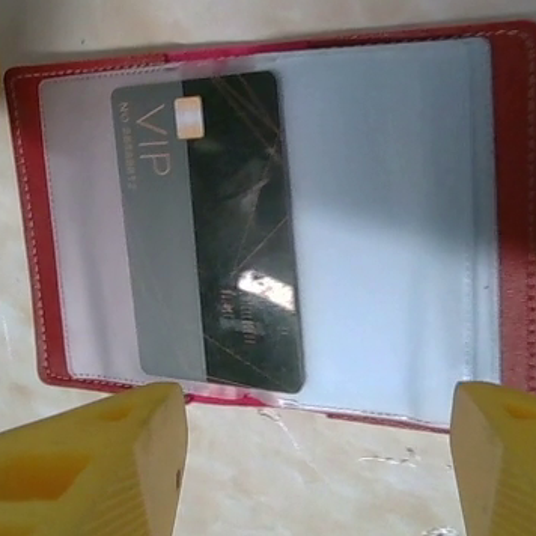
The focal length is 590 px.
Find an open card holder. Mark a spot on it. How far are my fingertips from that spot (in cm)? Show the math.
Where the fingertips would meet: pixel (318, 410), depth ≈ 9.3 cm
Open card holder: pixel (393, 226), depth ≈ 15.7 cm
Ahead = object depth - fingertip depth = 15.7 - 9.3 = 6.4 cm
Right of the fingertips ≈ 2.0 cm
Down from the fingertips ≈ -2.5 cm
Straight-line distance = sqrt(ahead^2 + right^2 + down^2) = sqrt(6.4^2 + 2.0^2 + (-2.5)^2) = 7.2 cm
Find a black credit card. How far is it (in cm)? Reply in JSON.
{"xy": [210, 226], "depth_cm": 17.2}
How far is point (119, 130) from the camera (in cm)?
18.0
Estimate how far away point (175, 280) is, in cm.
18.0
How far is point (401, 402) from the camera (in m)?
0.164
